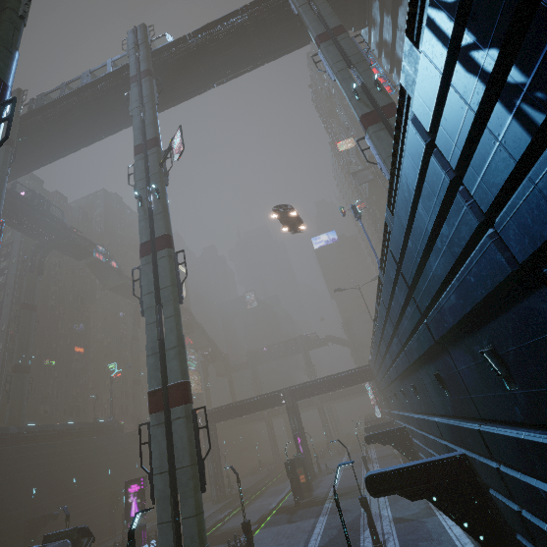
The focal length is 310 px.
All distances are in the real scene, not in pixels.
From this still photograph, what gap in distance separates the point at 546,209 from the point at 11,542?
1872 inches

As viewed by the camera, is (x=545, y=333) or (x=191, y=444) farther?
(x=191, y=444)

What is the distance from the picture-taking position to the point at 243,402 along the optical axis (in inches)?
1888

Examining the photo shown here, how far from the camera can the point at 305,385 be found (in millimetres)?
46562

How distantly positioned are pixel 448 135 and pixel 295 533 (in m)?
29.1

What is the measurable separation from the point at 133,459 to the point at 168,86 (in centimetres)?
5308

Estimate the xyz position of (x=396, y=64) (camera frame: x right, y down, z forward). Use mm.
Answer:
(12342, -21221, 31926)

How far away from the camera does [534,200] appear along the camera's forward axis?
394cm

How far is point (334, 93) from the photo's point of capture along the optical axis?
210 feet

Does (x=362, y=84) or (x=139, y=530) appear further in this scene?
(x=139, y=530)

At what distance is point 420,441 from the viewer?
846 inches

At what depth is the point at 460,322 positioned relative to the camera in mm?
7719

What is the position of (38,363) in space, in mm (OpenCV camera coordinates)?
(-37949, 14522, 49434)

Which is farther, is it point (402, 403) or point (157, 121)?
point (402, 403)

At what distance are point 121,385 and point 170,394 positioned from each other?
195 ft

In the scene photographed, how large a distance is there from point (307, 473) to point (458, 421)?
3287 cm

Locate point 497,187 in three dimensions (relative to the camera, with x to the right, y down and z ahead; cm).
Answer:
(312, -122, 452)

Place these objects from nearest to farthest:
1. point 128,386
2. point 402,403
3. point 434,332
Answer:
1. point 434,332
2. point 402,403
3. point 128,386

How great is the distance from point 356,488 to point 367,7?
159 ft

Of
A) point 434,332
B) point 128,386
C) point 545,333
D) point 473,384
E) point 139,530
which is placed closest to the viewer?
point 545,333

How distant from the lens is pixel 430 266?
8179 mm

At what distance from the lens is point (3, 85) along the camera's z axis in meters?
9.95

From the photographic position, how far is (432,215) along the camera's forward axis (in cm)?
696
